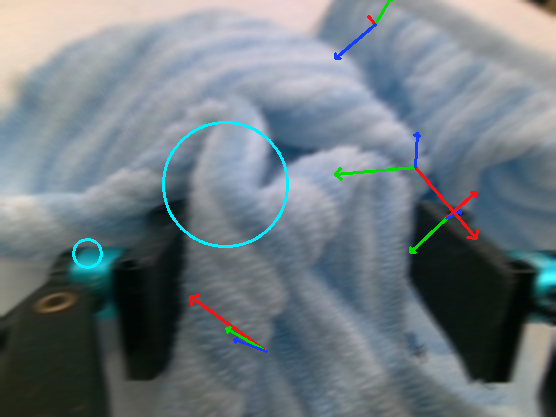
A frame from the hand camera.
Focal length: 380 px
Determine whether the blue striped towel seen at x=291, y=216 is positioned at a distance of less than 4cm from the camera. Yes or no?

no

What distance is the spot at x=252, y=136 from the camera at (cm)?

approx. 8.7cm

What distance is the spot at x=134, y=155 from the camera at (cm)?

approx. 9.6cm

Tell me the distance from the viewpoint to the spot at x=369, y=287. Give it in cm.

approx. 9.2cm

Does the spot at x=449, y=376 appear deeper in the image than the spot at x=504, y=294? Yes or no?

yes

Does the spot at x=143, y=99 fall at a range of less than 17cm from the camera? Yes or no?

yes

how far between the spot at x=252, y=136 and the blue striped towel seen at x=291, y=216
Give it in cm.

approx. 2.2cm

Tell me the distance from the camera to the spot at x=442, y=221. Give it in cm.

approx. 8.7cm

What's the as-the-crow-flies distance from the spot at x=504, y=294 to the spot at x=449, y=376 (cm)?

approx. 5.8cm

